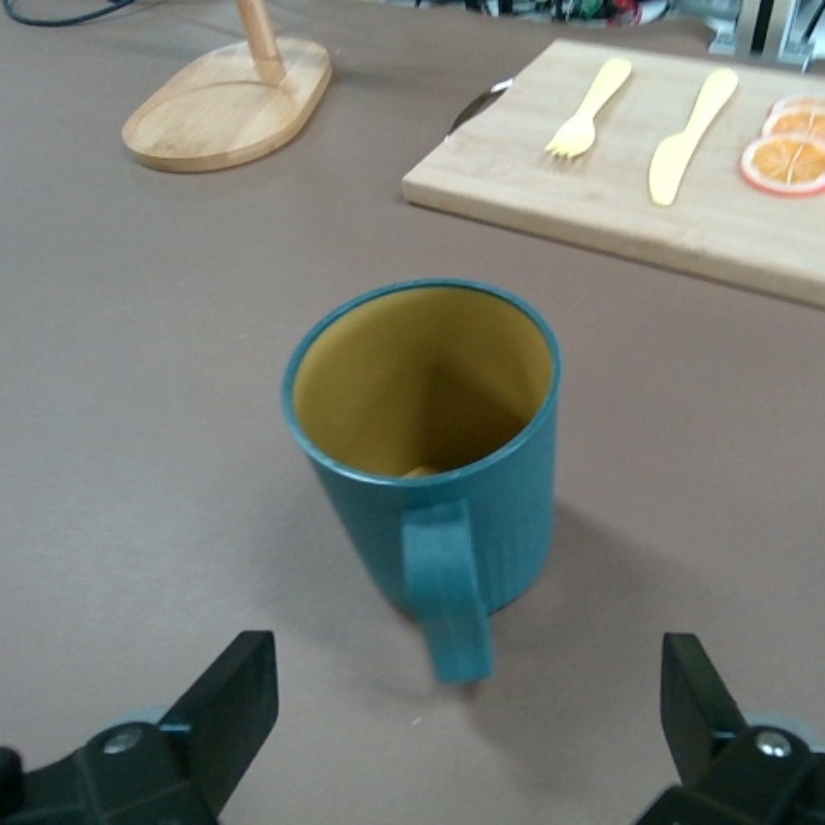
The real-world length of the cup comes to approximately 0.115m.
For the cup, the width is 0.072m.
